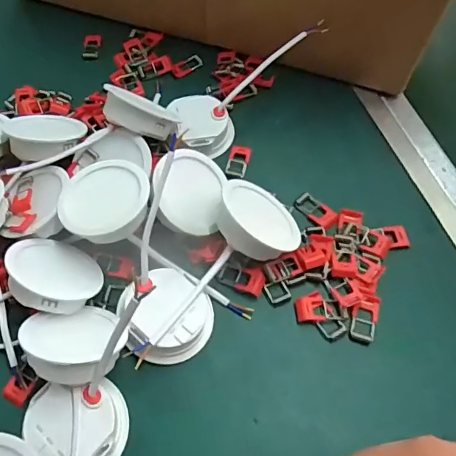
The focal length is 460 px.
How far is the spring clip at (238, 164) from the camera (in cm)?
41.9
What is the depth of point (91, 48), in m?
0.507
